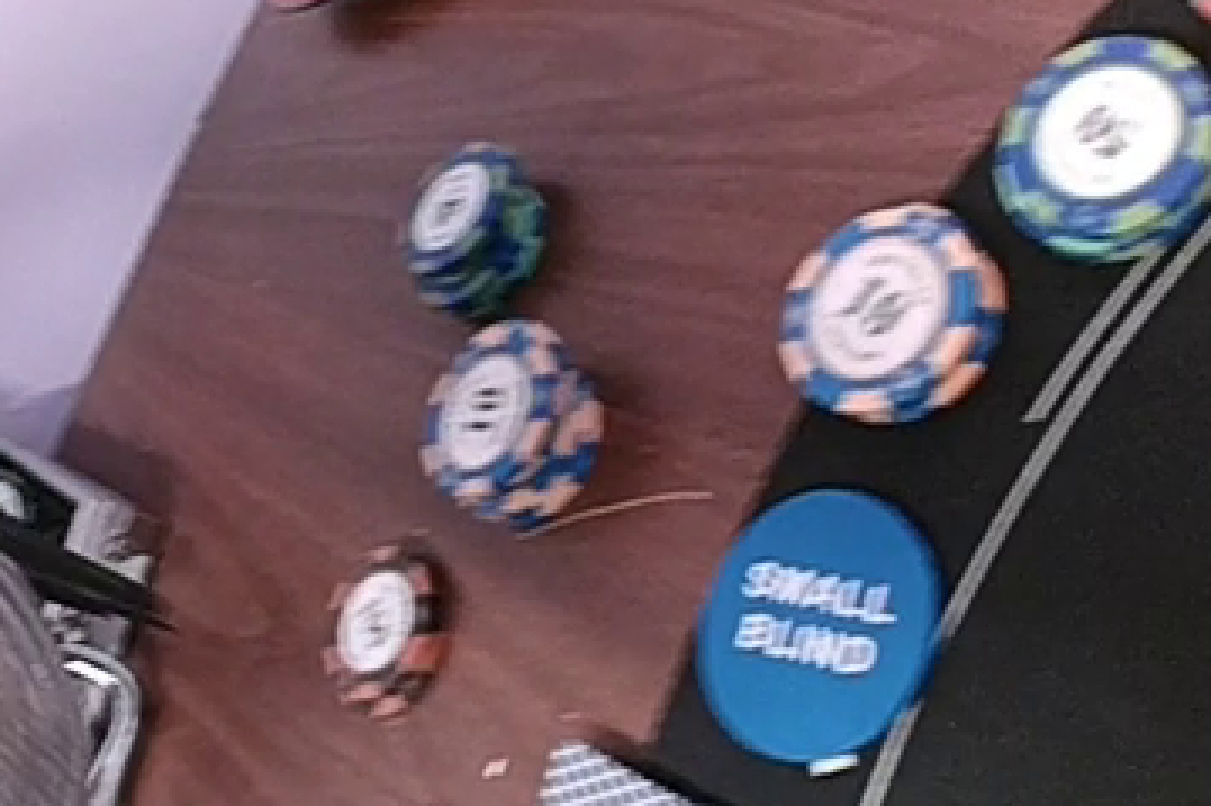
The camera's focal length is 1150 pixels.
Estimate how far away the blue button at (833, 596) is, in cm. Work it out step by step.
Actual size: about 4.9 cm
Endpoints: (765, 756), (876, 499)
Apparent size = sqrt((876 - 765)^2 + (756 - 499)^2) = 280 px
Distance = focal length * actual size / apparent size = 1150 * 4.9 / 280 = 20.1 cm
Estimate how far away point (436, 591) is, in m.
0.28
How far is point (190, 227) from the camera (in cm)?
49.8
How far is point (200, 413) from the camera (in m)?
0.42
